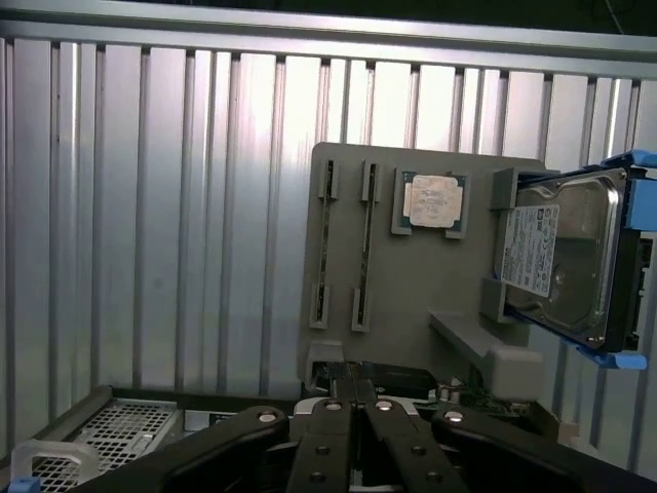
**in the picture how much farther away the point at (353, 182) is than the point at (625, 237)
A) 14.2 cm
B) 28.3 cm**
A)

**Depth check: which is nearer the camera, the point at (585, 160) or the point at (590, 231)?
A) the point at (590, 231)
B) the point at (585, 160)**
A)

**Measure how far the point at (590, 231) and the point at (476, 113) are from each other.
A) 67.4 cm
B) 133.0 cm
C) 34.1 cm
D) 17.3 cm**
D)

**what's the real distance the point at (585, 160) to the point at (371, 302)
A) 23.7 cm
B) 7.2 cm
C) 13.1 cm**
A)

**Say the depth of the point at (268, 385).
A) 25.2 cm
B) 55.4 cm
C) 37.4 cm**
C)

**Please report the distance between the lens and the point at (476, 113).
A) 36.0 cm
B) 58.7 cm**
A)

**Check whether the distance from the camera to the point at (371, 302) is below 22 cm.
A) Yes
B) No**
B)

